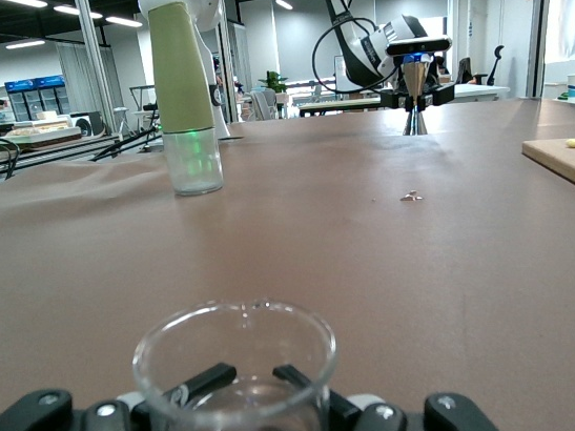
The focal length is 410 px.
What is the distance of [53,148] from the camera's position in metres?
1.653

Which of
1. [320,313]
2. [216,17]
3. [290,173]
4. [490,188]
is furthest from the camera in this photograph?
[216,17]

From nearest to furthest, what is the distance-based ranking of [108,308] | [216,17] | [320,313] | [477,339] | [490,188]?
[477,339] → [320,313] → [108,308] → [490,188] → [216,17]

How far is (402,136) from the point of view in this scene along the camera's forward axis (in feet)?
2.852

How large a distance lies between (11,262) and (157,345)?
0.250 m

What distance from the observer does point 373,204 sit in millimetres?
423

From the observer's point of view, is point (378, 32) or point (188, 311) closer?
point (188, 311)

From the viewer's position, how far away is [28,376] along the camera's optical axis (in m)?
0.201

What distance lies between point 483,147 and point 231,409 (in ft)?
2.137

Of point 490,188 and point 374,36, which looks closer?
point 490,188

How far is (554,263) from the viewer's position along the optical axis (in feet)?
0.858

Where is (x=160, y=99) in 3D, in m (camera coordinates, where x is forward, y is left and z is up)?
(0.511, 0.160, 0.146)

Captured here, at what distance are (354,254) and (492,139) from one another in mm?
554

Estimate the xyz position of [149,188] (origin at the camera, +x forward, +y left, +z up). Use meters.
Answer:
(0.604, 0.204, 0.040)

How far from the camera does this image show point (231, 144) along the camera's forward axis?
1.014 metres

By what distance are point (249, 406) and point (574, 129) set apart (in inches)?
32.90

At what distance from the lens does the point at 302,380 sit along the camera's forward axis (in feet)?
0.428

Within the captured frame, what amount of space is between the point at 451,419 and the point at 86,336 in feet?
0.681

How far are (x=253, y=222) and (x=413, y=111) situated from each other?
51.7cm

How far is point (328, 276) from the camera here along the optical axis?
0.903ft

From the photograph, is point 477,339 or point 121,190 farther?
point 121,190

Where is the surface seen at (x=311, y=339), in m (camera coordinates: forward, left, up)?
(0.193, -0.011, -0.059)

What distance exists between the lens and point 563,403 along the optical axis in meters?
0.153
